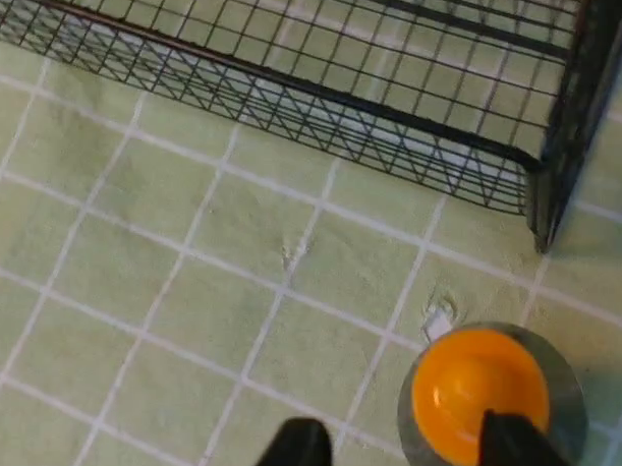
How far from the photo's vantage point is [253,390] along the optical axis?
0.380m

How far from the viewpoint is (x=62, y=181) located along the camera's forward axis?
1.388 feet

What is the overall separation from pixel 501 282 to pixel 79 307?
0.181 metres

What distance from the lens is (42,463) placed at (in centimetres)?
39.2

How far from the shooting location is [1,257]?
1.377 feet

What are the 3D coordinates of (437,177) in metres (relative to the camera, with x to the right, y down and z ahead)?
(0.053, -0.023, 0.386)

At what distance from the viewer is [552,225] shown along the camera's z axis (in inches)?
14.32

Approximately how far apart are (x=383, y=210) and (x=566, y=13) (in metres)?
0.117

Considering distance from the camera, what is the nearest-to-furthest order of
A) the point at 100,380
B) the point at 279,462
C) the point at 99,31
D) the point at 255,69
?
1. the point at 279,462
2. the point at 255,69
3. the point at 100,380
4. the point at 99,31

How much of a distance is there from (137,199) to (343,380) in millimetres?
123

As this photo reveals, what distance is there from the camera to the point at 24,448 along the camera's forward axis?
1.296 ft

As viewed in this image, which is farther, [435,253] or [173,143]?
[173,143]

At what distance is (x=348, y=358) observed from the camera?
14.77 inches

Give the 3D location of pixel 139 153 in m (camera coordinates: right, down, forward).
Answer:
(-0.076, -0.036, 0.419)

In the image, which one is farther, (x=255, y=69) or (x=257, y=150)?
(x=257, y=150)

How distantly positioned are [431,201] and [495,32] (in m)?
0.081

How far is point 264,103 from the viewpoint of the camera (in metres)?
0.412

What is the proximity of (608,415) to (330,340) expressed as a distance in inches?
4.47

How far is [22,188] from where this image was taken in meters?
0.426

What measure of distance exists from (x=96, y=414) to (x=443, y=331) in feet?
0.489

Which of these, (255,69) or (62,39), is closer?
(255,69)

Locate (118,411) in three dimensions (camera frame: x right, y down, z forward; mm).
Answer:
(-80, 74, 390)

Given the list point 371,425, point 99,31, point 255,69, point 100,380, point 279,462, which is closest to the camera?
point 279,462
